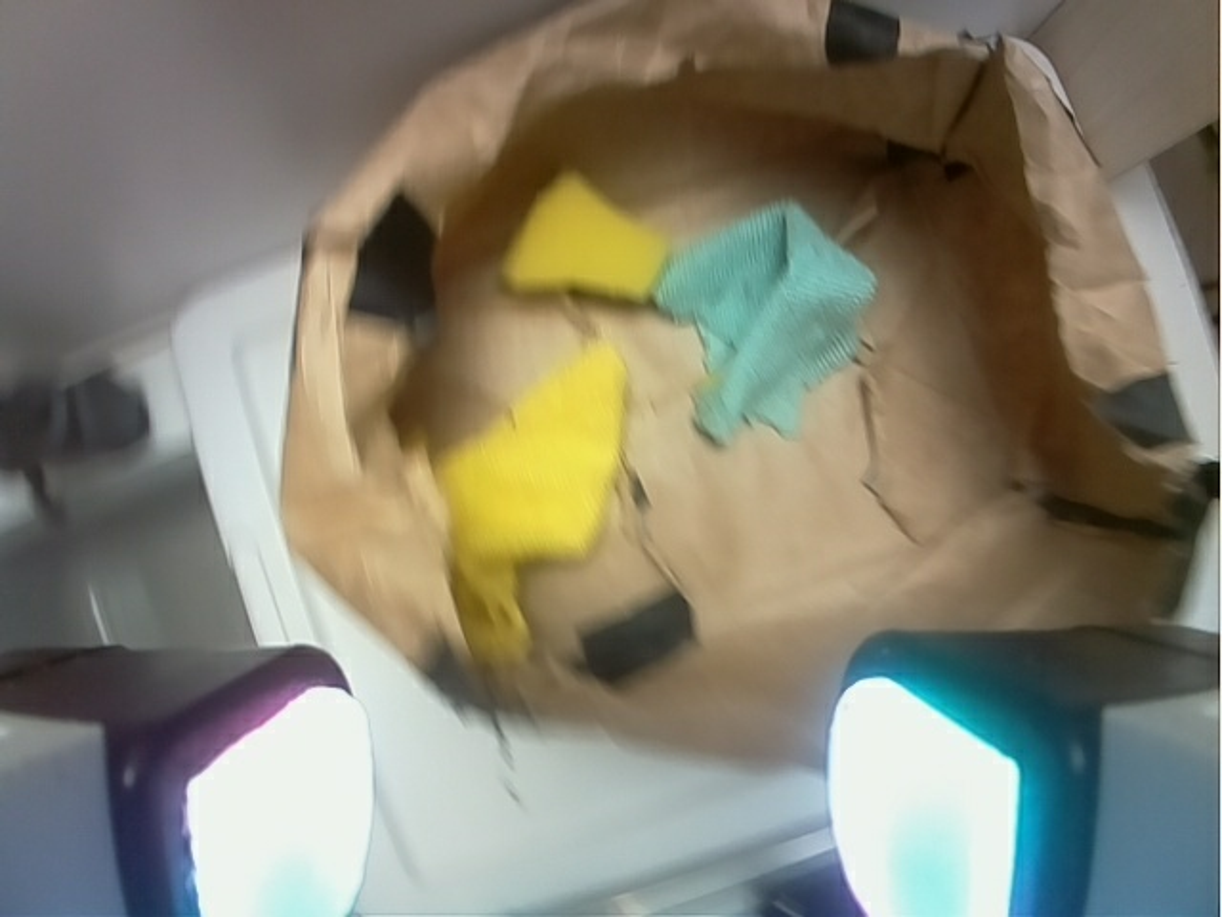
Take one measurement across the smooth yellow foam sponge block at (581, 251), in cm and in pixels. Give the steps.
Real span: about 5.3 cm
Edge pixels: (525, 220), (650, 291)
Apparent span = sqrt((650 - 525)^2 + (291 - 220)^2) = 144 px
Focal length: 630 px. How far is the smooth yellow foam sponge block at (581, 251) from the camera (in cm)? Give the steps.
Depth = focal length * real span / apparent span = 630 * 5.3 / 144 = 23.2 cm
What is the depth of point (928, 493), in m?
0.247
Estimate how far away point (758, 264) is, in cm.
23.2
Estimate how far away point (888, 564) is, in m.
0.245
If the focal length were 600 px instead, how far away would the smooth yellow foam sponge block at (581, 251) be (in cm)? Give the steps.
Depth = focal length * real span / apparent span = 600 * 5.3 / 144 = 22.1 cm
